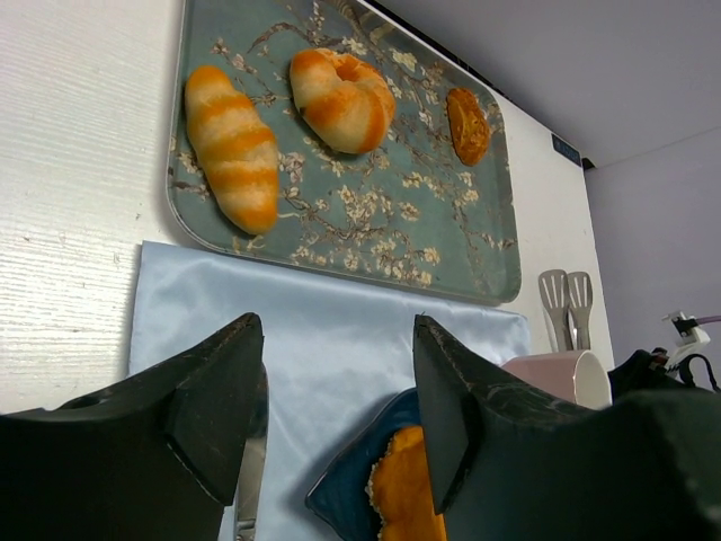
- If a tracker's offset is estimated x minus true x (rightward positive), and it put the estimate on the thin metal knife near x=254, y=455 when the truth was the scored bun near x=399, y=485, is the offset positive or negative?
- negative
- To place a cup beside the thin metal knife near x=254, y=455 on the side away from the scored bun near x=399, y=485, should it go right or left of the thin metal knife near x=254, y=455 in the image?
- left
